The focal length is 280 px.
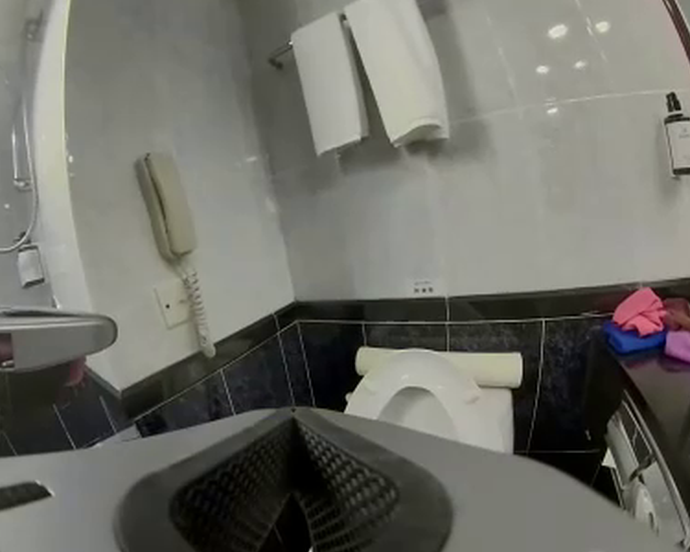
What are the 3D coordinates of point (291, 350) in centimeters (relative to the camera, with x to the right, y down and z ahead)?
(-16.4, 23.8, 85.2)

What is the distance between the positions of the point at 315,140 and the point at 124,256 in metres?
0.496

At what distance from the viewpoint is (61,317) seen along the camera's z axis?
131mm

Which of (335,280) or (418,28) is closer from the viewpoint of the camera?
(418,28)

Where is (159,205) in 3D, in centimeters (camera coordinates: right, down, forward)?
(-34.2, -13.2, 43.2)

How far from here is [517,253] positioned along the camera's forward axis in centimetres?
59.0

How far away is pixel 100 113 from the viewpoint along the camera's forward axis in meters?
0.344

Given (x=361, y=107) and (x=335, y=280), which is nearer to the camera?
(x=361, y=107)

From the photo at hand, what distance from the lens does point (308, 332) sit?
0.886 metres

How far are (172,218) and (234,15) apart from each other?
0.801m

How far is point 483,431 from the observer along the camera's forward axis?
1.512 ft

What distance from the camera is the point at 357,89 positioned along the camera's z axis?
564 millimetres

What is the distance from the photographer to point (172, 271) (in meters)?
0.493

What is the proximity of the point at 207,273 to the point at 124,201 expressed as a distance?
0.785 ft

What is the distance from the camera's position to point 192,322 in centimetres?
53.2

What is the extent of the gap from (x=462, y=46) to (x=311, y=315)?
0.825 m

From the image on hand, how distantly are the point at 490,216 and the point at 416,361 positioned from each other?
0.354 metres

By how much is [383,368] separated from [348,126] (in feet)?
1.718

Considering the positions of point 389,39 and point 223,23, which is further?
point 223,23

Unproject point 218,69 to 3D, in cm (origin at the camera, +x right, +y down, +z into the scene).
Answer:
(-33.7, -58.8, 61.0)

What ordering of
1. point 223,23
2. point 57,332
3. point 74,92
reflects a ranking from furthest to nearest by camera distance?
point 223,23
point 74,92
point 57,332

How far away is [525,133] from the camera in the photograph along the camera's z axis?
0.519m

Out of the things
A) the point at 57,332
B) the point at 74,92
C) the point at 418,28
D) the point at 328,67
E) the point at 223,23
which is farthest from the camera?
the point at 223,23
